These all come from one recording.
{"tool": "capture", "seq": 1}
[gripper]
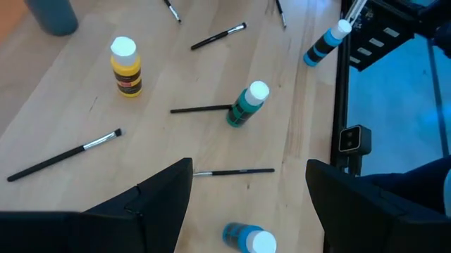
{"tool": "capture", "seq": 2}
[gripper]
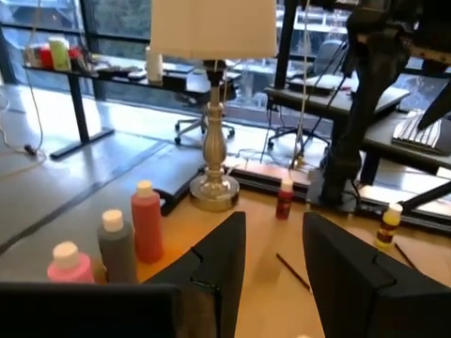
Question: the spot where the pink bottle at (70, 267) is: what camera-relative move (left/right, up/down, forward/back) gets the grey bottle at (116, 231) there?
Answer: left by 0.029 m, then down by 0.033 m, then back by 0.069 m

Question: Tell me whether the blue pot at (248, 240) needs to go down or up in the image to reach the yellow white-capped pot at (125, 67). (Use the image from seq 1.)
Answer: up

